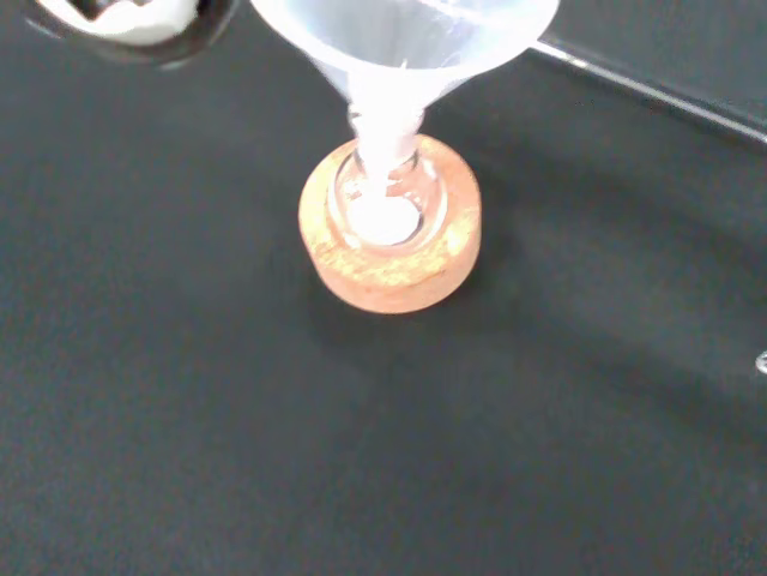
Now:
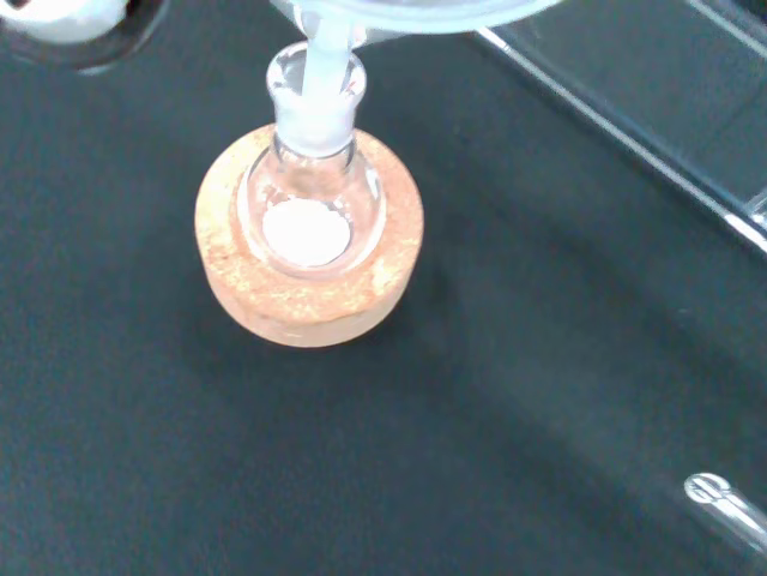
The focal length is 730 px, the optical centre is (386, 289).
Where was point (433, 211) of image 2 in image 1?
[487, 184]
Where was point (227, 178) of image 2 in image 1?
[318, 193]
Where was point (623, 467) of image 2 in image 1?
[697, 361]
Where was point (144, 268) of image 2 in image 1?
[270, 277]
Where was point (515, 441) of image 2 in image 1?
[596, 355]
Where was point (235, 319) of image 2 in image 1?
[346, 301]
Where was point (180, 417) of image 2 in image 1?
[319, 383]
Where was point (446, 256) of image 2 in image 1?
[508, 219]
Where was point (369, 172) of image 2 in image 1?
[426, 163]
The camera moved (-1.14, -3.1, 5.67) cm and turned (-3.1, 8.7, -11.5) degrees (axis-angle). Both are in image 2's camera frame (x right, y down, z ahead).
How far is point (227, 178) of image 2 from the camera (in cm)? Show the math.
Match in image 1: (318, 193)
Lens distortion: small
Corrected for the turn = (318, 193) rotated by (3.1, -8.7, 11.5) degrees = (229, 126)
Shift in y = 126 - 178 = -52 px
Pixels from centre = 126 - 289 = -163 px
Depth = (focal length * move down - pixels from centre * move ahead) / shift = (730 * (-3.1) - (-163) * 5.67) / (-52) = (-2263 - (-924.21)) / (-52) = -1338.79 / (-52) = 25.7 cm
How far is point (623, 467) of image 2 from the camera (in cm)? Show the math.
Match in image 1: (697, 361)
Lens distortion: small
Corrected for the turn = (697, 361) rotated by (3.1, -8.7, 11.5) degrees = (557, 365)
Shift in y = 365 - 467 = -102 px
Pixels from centre = 365 - 289 = 76 px
Depth = (focal length * move down - pixels from centre * move ahead) / shift = (730 * (-3.1) - 76 * 5.67) / (-102) = (-2263 - 430.92) / (-102) = -2693.92 / (-102) = 26.4 cm
